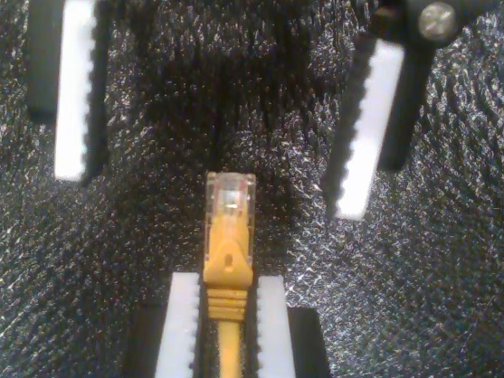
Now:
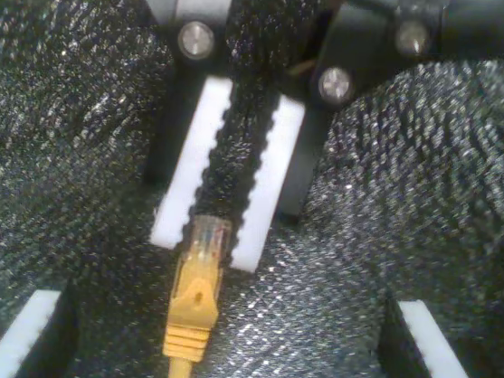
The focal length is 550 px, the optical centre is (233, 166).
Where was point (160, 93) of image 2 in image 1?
[145, 88]
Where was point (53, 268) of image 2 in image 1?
[54, 281]
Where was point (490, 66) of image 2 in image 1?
[493, 20]
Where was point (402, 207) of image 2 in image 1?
[412, 181]
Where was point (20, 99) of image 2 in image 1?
[0, 109]
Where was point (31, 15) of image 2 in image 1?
[2, 21]
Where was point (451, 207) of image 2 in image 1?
[464, 176]
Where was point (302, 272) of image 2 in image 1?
[312, 260]
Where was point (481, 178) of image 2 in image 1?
[494, 142]
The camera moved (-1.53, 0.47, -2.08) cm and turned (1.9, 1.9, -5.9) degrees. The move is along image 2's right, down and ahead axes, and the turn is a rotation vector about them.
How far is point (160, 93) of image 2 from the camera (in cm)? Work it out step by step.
Match in image 1: (145, 88)
Lens distortion: small
Without the rotation = (145, 88) rotated by (-1.9, -1.9, 5.9) degrees = (134, 97)
Parallax in x = 134 - 160 = -26 px
Pixels from centre = 134 - 233 = -99 px
Depth = (focal length × move right - pixels from centre × move ahead) / parallax = (550 × (-1.53) - (-99) × (-2.08)) / (-26) = (-841.5 - 205.92) / (-26) = -1047.42 / (-26) = 40.3 cm
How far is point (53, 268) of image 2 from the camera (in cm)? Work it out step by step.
Match in image 1: (54, 281)
Lens distortion: small
Without the rotation = (54, 281) rotated by (-1.9, -1.9, 5.9) degrees = (20, 281)
Parallax in x = 20 - 53 = -33 px
Pixels from centre = 20 - 233 = -213 px
Depth = (focal length × move right - pixels from centre × move ahead) / parallax = (550 × (-1.53) - (-213) × (-2.08)) / (-33) = (-841.5 - 443.04) / (-33) = -1284.54 / (-33) = 38.9 cm
